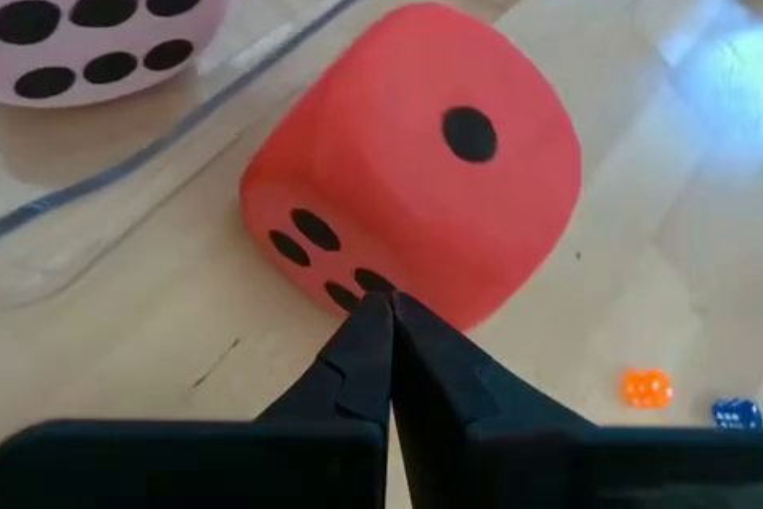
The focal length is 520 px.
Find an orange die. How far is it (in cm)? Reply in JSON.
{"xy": [646, 387], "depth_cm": 25.9}
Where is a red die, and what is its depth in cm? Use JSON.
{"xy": [411, 184], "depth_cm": 14.0}
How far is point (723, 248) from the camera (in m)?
0.32
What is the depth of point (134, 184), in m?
0.20
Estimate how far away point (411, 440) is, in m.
0.08
